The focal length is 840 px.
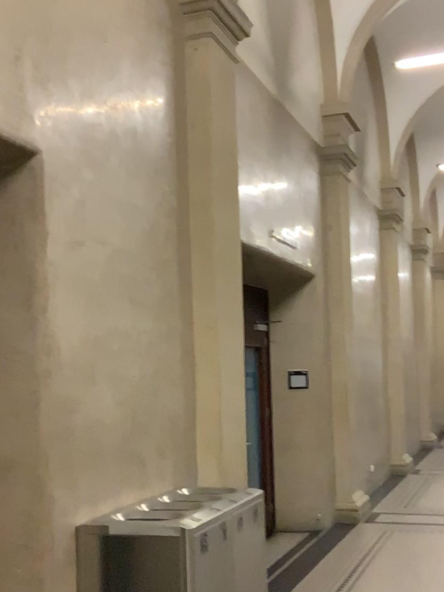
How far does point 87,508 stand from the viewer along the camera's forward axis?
13.5ft

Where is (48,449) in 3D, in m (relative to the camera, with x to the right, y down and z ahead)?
(-0.80, 0.70, 3.85)

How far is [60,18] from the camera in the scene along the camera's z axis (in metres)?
4.13

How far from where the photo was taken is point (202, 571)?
3.89 m

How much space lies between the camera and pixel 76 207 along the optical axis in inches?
164

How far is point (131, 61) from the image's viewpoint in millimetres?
4906

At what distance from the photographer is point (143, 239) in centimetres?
491

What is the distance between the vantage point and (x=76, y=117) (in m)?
4.23

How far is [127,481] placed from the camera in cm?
454

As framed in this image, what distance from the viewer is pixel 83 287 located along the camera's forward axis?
4.18 meters

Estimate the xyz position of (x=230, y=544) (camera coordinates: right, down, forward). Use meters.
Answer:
(0.04, 1.30, 4.36)
